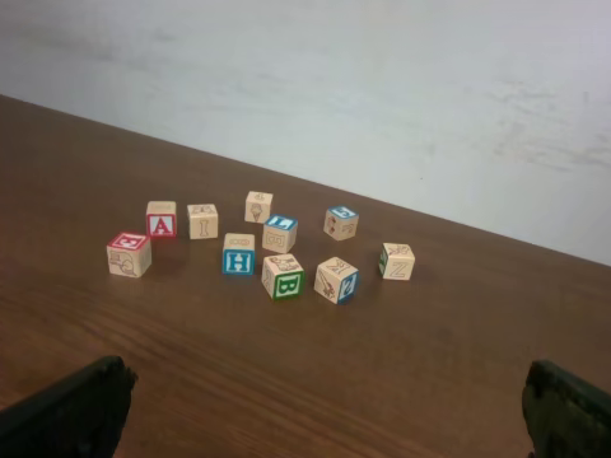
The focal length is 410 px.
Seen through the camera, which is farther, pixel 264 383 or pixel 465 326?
pixel 465 326

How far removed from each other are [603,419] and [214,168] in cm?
64.6

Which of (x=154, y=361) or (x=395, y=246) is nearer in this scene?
(x=154, y=361)

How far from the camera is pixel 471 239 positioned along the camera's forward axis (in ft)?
1.835

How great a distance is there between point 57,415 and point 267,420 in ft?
0.765

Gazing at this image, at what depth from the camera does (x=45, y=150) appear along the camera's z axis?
2.110 feet

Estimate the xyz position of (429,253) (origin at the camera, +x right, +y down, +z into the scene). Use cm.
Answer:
(15.6, 3.1, 51.2)

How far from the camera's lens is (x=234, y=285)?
0.409 meters

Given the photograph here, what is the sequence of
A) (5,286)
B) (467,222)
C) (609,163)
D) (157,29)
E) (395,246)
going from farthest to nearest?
(157,29) > (467,222) > (609,163) > (395,246) > (5,286)

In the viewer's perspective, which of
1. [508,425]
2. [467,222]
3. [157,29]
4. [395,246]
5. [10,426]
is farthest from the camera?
[157,29]

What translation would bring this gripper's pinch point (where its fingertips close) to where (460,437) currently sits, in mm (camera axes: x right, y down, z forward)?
(106, 113, 192)

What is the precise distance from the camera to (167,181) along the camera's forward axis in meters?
0.602

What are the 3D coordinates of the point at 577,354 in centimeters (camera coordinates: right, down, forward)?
(25.9, 11.9, 37.8)

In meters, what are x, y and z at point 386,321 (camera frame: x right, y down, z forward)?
(0.077, 0.087, 0.388)

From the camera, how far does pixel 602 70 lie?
0.462 meters

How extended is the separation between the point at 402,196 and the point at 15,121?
26.69 inches

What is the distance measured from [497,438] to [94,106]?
81.8 cm

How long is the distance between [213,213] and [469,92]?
360 mm

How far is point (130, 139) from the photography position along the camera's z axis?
2.416 feet

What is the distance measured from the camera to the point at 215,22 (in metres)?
0.625

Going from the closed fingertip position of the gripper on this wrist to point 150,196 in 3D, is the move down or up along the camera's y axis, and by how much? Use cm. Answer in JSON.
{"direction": "up", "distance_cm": 7.8}

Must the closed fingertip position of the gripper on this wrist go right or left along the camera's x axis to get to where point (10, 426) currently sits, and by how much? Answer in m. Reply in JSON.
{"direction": "left", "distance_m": 0.049}

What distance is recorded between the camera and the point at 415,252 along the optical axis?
51.1 cm

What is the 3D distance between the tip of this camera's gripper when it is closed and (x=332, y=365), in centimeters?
25.1

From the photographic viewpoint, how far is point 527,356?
368 millimetres

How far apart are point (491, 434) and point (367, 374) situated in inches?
3.88
